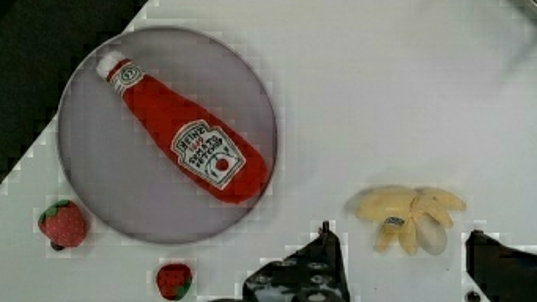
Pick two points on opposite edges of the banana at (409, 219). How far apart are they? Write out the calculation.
Physical size ≈ 11.4 cm
Edges: (355, 216), (453, 222)
Apparent size = √((453 - 355)² + (222 - 216)²) = 98 px
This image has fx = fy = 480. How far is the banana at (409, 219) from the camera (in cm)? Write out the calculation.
Distance = focal length × physical size / apparent size = 480 × 11.4 / 98 = 55.8 cm
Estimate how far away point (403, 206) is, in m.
0.565
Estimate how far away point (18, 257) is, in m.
0.572
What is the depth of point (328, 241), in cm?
14.8
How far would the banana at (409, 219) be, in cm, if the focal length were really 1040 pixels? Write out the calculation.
Distance = focal length × physical size / apparent size = 1040 × 11.4 / 98 = 121.0 cm
